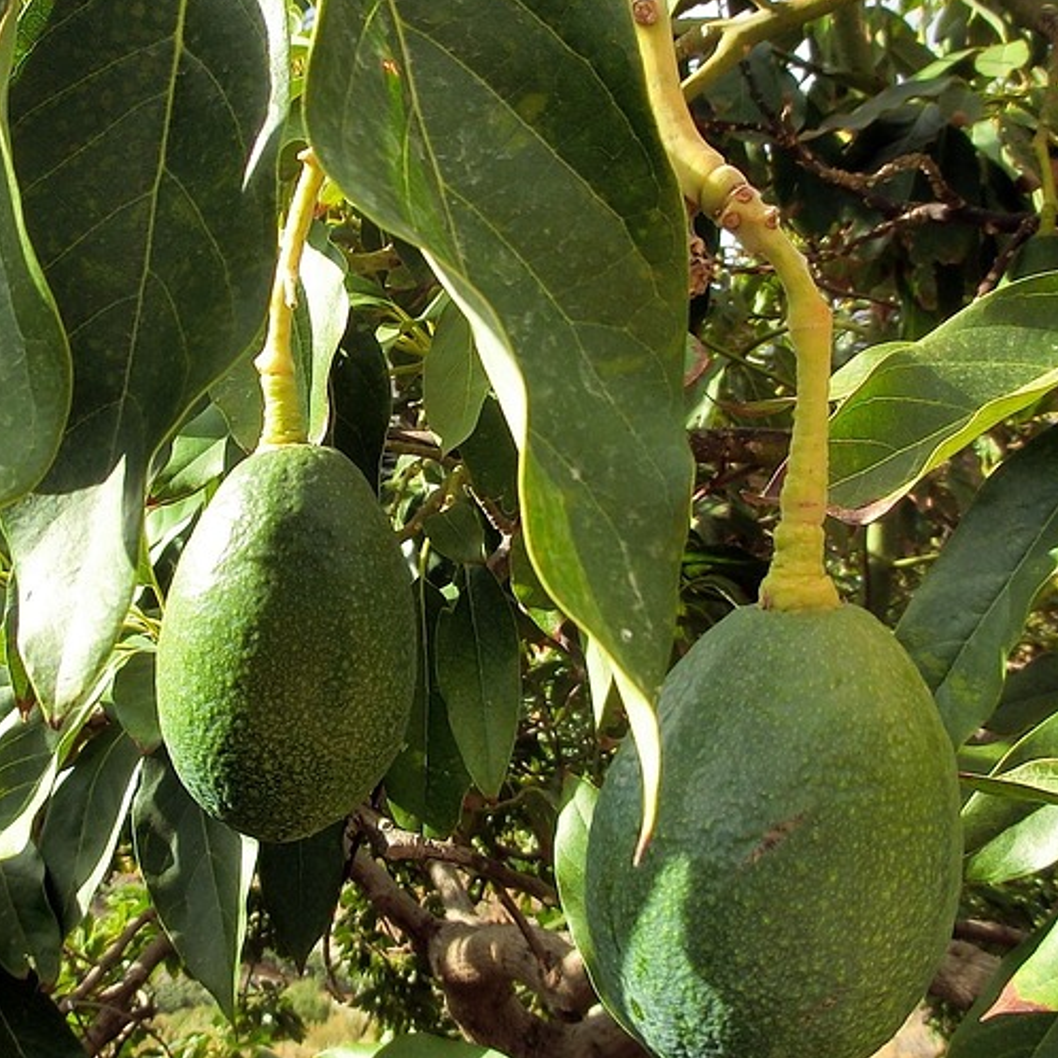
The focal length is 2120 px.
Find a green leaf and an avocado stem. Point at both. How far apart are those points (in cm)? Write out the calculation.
Green leaf: pixel (504, 154), depth ≈ 39.8 cm
Avocado stem: pixel (810, 411), depth ≈ 41.4 cm
Offset in the image plane ≈ 7.6 cm
Depth offset = 41.4 − 39.8 = 1.6 cm
Distance = √(offset in the image plane² + depth offset²) = √(7.6² + 1.6²) = 7.8 cm
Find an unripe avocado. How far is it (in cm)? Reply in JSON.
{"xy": [780, 857], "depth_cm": 44.0}
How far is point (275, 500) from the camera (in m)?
0.54
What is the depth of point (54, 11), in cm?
48.1
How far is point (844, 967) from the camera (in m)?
0.44
